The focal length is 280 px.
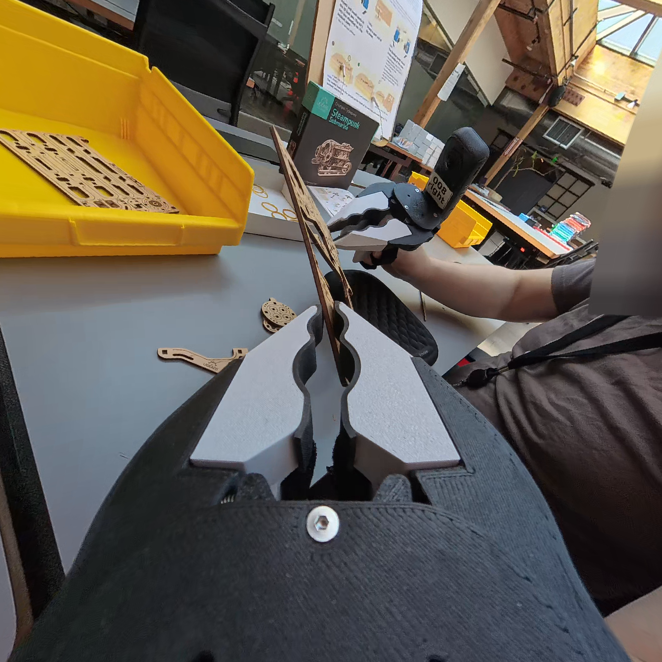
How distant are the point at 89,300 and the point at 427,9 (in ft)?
23.15

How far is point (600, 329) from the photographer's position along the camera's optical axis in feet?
1.22

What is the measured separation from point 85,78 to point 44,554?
0.49 m

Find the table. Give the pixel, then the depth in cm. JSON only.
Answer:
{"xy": [107, 315], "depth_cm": 21.5}

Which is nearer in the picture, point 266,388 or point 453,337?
point 266,388

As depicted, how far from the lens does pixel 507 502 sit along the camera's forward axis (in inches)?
2.22

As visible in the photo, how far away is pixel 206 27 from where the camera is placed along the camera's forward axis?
40.40 inches

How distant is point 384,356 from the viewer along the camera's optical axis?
96mm

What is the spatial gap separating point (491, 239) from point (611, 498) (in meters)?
5.21

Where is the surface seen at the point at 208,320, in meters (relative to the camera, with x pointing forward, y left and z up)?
(0.256, 0.113, 0.010)

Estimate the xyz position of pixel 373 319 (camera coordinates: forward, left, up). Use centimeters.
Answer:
(35.2, -5.3, 1.5)

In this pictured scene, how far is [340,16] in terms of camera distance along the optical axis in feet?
1.85

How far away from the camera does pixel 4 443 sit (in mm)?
147

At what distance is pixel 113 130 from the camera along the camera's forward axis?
38.6 cm

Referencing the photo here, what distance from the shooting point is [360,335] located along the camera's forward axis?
107 mm

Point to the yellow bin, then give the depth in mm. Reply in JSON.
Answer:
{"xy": [200, 150], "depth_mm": 313}

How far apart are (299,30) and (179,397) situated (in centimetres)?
567.4

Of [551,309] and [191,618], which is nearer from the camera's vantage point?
[191,618]
